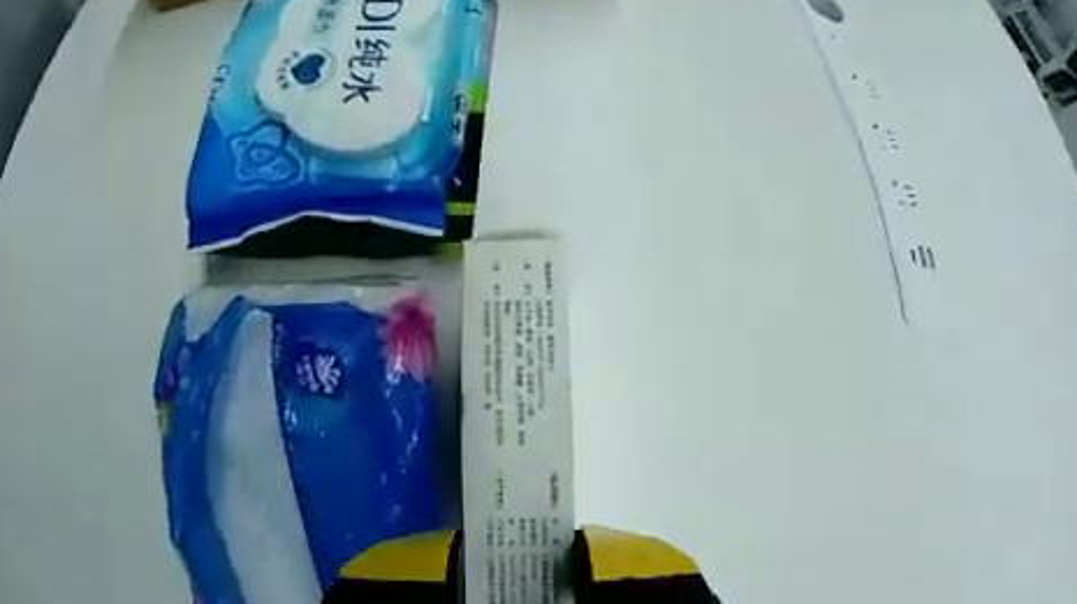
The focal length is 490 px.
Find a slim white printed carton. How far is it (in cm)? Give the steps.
Pixel: (519, 429)
Opposite edges: (462, 454), (573, 452)
Span in pixels = √((573 − 462)² + (454 − 452)²) = 111 px
Real span ≈ 2.8 cm
Distance = focal length × real span ÷ span in pixels = 490 × 2.8 ÷ 111 = 12.4 cm
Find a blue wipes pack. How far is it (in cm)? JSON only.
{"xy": [343, 70], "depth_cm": 16.5}
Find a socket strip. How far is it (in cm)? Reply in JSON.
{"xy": [865, 119], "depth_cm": 24.1}
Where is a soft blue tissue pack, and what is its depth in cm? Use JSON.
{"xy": [304, 443], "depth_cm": 11.4}
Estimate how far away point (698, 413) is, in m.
0.188
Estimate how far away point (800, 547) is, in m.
0.178
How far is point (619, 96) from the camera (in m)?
0.219
